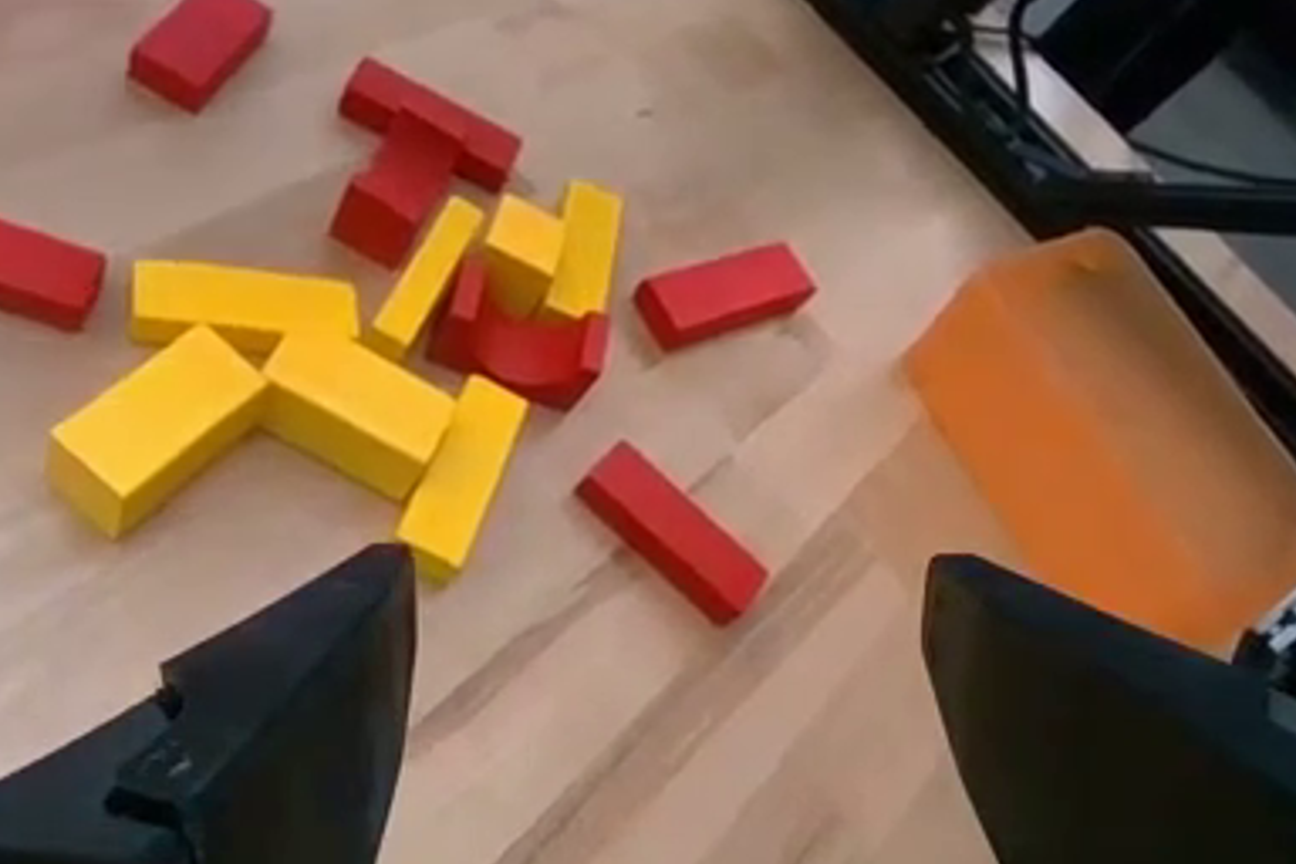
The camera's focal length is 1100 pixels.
Q: Panning which way, left or right, would carry the yellow block at <140, 440> out of view before it ever reaches the centre?
A: Right
Q: Hit the yellow block at <140, 440> sideways toward the farthest side edge of the frame. Which way is that, left or right?
A: Right
